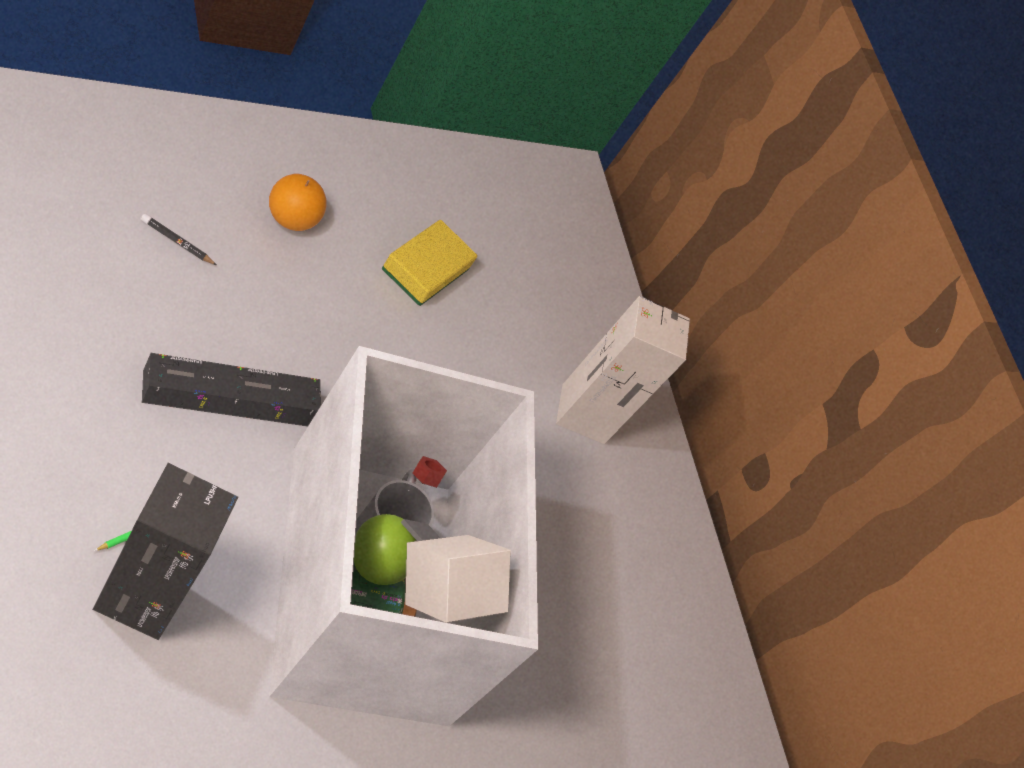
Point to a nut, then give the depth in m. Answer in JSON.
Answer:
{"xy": [429, 471], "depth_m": 1.549}

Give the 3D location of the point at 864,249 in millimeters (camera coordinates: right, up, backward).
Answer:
(418, 160, -1657)

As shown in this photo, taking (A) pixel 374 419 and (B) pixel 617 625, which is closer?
(A) pixel 374 419

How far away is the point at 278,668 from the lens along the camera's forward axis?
1.43m

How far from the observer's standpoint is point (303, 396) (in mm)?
1601

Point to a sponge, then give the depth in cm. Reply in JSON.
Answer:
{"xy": [429, 262], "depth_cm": 180.2}

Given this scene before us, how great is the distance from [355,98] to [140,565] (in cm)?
187.4

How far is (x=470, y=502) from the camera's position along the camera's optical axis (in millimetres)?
1581

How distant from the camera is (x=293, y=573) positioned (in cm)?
146.4

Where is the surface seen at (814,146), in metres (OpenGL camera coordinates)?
(0.378, 0.297, -1.744)

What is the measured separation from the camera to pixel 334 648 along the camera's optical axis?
4.380 ft

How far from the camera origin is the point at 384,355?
4.750 ft

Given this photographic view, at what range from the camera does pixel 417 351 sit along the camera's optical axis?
1759 millimetres

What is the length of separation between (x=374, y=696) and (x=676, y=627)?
43.7 centimetres

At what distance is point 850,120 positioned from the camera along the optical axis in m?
1.69

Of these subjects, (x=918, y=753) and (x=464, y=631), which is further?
(x=918, y=753)

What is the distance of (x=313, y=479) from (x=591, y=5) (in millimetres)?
1385

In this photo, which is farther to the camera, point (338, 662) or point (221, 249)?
point (221, 249)

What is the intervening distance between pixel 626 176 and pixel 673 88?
16.3 centimetres
